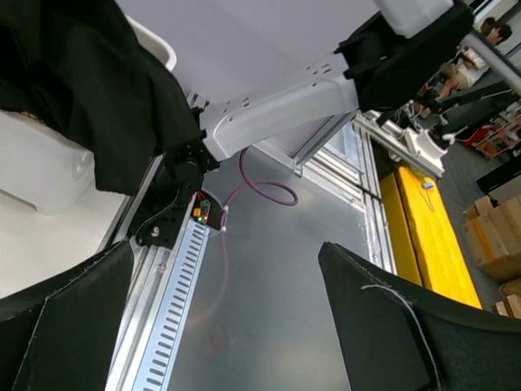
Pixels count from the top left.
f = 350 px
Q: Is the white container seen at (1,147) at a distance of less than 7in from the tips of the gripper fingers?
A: no
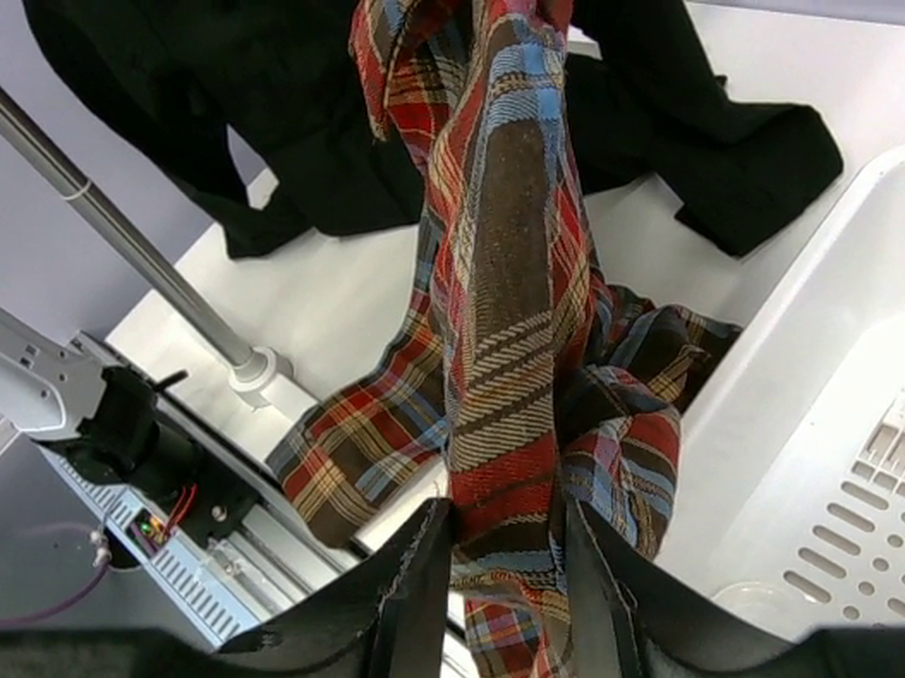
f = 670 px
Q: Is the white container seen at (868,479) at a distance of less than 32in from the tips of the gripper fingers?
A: yes
